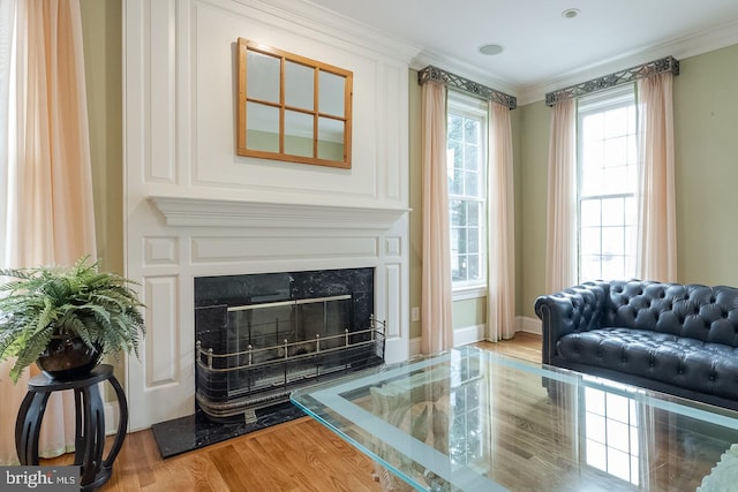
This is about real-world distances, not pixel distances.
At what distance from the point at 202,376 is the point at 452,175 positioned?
3.05 metres

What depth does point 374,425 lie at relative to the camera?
141 centimetres

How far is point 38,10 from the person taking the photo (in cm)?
200

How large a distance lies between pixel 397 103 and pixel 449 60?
85 cm

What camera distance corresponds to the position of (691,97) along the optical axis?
3.42 metres

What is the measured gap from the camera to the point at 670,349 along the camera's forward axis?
2.38 meters

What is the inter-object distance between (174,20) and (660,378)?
3.73 metres

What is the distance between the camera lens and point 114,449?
185 cm

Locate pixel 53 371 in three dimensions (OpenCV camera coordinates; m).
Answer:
(-1.36, 0.54, 1.65)

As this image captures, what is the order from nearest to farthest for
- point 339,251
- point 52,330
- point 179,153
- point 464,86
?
point 52,330 → point 179,153 → point 339,251 → point 464,86

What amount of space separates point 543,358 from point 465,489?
2.16 m

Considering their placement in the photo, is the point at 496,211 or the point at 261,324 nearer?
the point at 261,324

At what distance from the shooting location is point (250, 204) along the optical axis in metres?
2.52

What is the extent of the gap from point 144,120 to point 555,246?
4.03 meters

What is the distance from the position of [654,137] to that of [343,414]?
3785mm

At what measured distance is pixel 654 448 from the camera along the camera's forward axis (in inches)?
50.7

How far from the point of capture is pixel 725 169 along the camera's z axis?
3.25 meters

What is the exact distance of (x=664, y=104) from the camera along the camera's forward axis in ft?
11.4

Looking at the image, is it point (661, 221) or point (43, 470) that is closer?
point (43, 470)

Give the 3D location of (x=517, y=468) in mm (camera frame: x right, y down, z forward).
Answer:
(462, 694, 1193)

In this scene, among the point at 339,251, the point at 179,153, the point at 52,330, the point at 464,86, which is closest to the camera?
the point at 52,330

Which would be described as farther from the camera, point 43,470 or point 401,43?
point 401,43

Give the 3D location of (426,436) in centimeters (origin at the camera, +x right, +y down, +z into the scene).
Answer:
(20, 68, 137)
